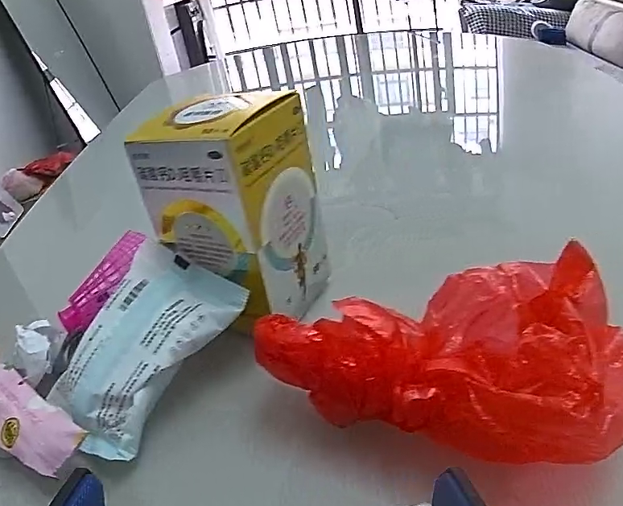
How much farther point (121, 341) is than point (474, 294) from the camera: 3.7 cm.
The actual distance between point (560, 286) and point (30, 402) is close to 24.5 cm.
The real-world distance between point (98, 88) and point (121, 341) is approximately 215.5 cm.
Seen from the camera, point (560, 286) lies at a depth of 17.0 cm.
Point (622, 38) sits 201.1 cm from the camera.
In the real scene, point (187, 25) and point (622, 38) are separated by 248.9 cm, point to point.
